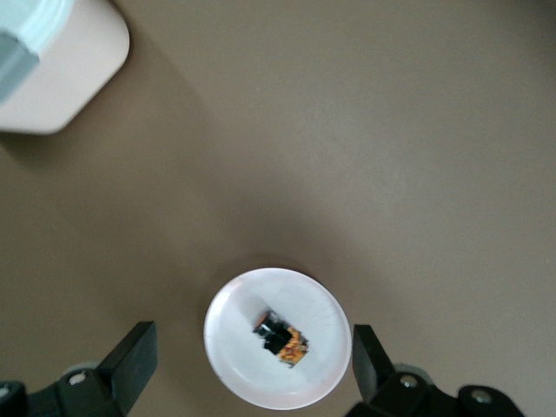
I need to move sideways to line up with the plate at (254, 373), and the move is 2.1 cm left.
